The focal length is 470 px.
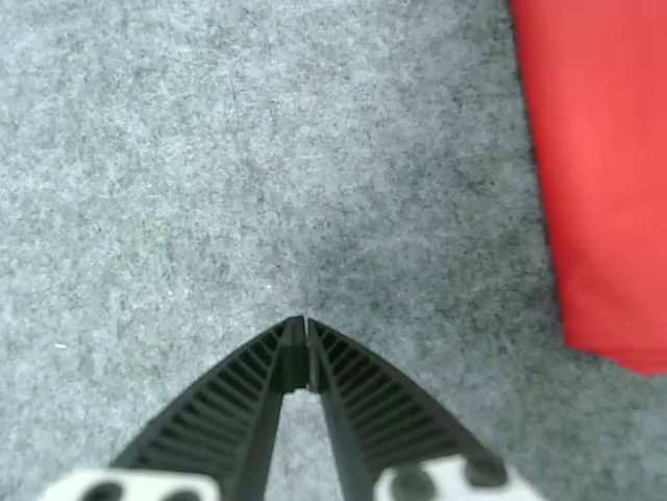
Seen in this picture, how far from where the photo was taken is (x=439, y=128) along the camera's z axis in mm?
152

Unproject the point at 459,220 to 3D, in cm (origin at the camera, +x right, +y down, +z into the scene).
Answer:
(4.0, -1.0, 15.0)

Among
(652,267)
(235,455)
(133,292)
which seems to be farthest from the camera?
(133,292)

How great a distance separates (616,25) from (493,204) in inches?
2.52

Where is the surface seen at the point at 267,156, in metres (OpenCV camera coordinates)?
(-0.021, -0.032, 0.156)

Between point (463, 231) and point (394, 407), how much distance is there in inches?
2.95

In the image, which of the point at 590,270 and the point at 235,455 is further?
the point at 590,270

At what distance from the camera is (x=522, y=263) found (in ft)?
0.484

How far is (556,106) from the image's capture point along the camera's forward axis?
0.143 m

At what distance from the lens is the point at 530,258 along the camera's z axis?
147 millimetres

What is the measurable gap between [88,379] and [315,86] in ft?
0.402

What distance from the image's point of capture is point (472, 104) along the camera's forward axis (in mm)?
151

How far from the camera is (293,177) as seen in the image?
0.155 m

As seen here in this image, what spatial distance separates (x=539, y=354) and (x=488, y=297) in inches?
0.90

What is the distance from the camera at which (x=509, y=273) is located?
0.484ft

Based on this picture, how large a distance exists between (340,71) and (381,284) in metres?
0.071

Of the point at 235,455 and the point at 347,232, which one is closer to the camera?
the point at 235,455

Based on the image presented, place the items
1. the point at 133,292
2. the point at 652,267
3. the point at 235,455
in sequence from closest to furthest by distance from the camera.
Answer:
the point at 235,455 → the point at 652,267 → the point at 133,292

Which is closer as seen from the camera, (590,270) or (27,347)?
(590,270)

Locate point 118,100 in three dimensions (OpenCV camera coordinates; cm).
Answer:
(-7.3, -5.1, 16.1)

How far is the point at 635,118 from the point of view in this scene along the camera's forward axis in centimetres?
14.1

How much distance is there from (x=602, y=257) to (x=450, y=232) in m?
0.044

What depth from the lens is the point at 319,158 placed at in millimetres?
154
